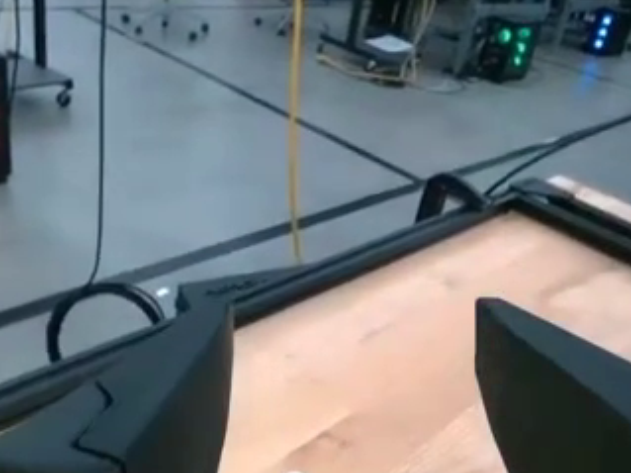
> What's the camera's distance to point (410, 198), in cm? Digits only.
283.0
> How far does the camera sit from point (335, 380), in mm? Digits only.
465
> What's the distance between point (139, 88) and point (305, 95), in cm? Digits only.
99.3
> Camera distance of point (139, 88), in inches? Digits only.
140.4
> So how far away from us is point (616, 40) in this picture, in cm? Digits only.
569.1
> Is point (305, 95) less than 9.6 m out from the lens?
Yep.
